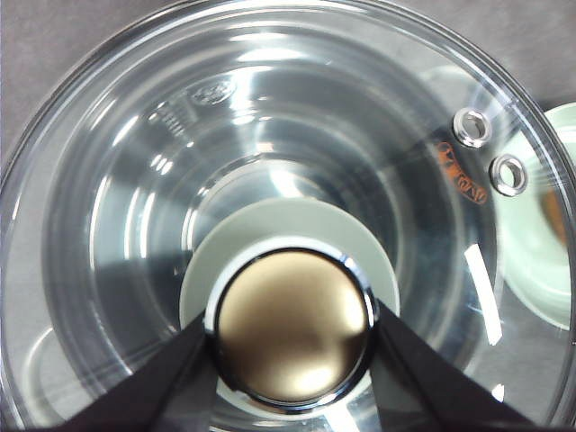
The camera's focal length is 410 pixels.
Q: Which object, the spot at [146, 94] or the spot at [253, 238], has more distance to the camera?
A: the spot at [146, 94]
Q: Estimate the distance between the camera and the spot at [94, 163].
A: 7 inches
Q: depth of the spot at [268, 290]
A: 4 inches
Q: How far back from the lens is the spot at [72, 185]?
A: 7 inches
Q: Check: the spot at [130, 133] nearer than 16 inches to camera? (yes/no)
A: yes
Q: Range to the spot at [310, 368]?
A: 4 inches
